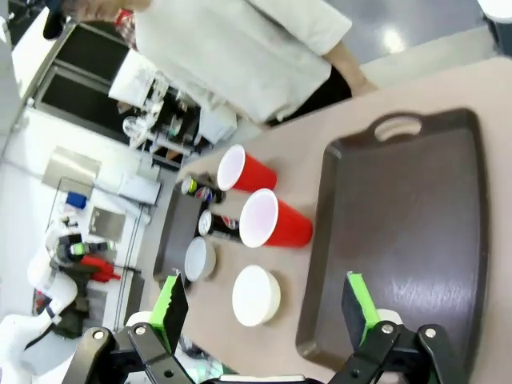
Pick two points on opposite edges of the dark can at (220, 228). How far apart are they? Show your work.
Physical span ~ 4.5 cm
Endpoints: (219, 237), (222, 216)
Span in the image = sqrt((222 - 219)**2 + (237 - 216)**2) = 21 px
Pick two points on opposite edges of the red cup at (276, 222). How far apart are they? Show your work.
Physical span ~ 8.2 cm
Endpoints: (276, 197), (276, 246)
Span in the image = 246 - 197 = 49 px
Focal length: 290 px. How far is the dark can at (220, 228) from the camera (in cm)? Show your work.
Distance from the camera = focal length * physical span / span in the image = 290 * 4.5 / 21 = 62.1 cm
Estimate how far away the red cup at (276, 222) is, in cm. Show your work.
Distance from the camera = focal length * physical span / span in the image = 290 * 8.2 / 49 = 48.5 cm
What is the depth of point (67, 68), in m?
3.899
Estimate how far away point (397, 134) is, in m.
0.429
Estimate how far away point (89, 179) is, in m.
4.042
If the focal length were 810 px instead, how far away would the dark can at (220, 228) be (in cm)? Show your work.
Distance from the camera = focal length * physical span / span in the image = 810 * 4.5 / 21 = 173.6 cm
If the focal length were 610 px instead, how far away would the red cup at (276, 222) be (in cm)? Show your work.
Distance from the camera = focal length * physical span / span in the image = 610 * 8.2 / 49 = 102.1 cm
